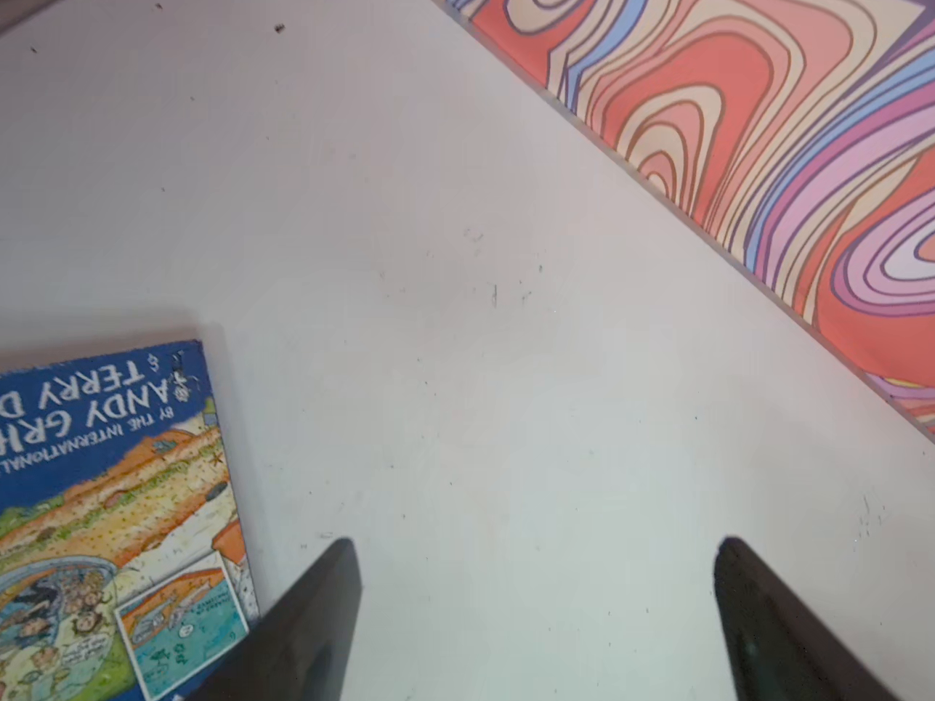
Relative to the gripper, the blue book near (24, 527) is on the left.
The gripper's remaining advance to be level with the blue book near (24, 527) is 67 mm.
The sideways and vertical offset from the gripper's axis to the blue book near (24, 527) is 197 mm to the left and 72 mm down.
